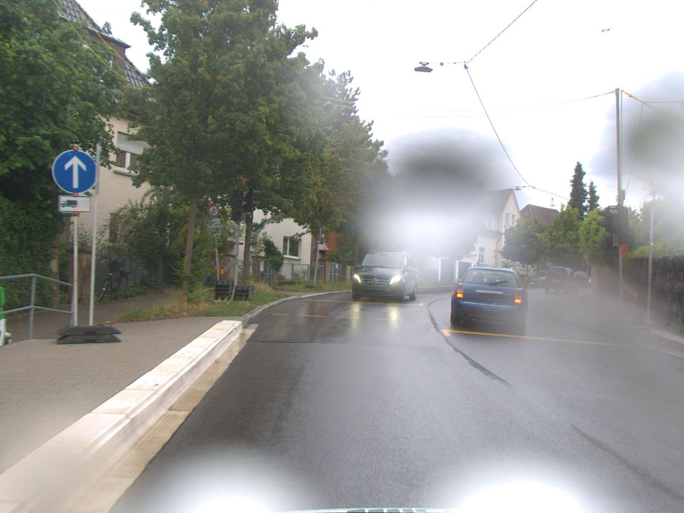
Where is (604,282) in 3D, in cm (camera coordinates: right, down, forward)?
(1084, 102, 2820)

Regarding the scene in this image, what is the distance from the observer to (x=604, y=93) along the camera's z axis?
18236mm

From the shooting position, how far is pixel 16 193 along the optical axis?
53.5 ft

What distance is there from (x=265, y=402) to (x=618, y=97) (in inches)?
578

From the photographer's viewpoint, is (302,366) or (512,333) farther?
(512,333)

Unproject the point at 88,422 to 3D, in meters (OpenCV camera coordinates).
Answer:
(-1.91, 1.19, 5.30)

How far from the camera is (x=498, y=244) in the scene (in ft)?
239

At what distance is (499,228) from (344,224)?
40152 mm

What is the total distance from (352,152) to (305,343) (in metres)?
22.8

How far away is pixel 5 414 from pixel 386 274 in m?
19.8

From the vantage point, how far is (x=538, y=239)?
216ft

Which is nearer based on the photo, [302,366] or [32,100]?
[302,366]

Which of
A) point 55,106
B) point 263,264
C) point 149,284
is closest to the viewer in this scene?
point 55,106

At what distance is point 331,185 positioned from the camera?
36673mm

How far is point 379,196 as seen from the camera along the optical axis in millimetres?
37416

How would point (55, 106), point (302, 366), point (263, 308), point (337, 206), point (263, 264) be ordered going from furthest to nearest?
point (263, 264) > point (337, 206) > point (263, 308) > point (55, 106) > point (302, 366)

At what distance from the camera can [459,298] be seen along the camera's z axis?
15.1m

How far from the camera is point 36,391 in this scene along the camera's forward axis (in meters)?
6.40

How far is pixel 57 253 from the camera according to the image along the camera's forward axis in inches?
697

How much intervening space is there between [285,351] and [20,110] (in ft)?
28.1

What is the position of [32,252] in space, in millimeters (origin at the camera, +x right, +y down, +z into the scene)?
(-7041, -97, 15947)

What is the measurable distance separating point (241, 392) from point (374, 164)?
2505 centimetres
